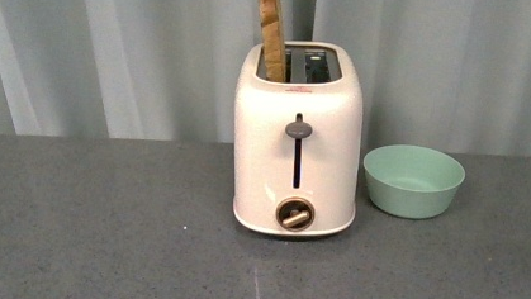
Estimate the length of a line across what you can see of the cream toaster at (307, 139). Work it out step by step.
Actual span ≈ 12.2 cm
Opposite edges: (234, 138), (360, 140)
Apparent span = √((360 − 234)² + (140 − 138)²) = 126 px
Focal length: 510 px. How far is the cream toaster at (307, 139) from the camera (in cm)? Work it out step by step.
Distance = focal length × actual span / apparent span = 510 × 12.2 / 126 = 49.4 cm
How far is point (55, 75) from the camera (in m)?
0.738
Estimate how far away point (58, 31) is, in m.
0.705
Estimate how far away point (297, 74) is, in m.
0.536
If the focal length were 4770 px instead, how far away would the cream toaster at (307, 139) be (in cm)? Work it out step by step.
Distance = focal length × actual span / apparent span = 4770 × 12.2 / 126 = 461.9 cm
